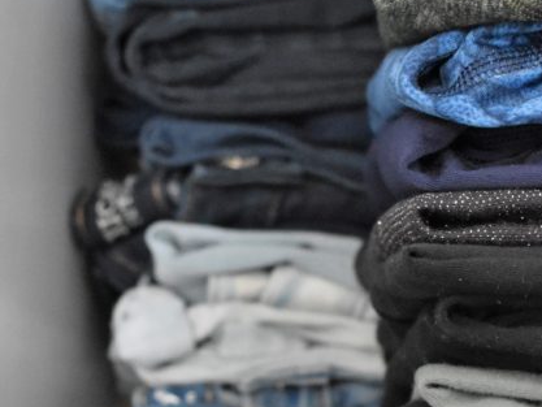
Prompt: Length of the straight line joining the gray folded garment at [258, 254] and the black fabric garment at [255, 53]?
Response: ~0.095 metres

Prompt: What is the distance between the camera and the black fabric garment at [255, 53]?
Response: ~0.797 metres

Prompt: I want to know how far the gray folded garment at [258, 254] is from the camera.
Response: ~0.790 metres

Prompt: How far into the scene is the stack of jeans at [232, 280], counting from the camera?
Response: ~0.793 metres

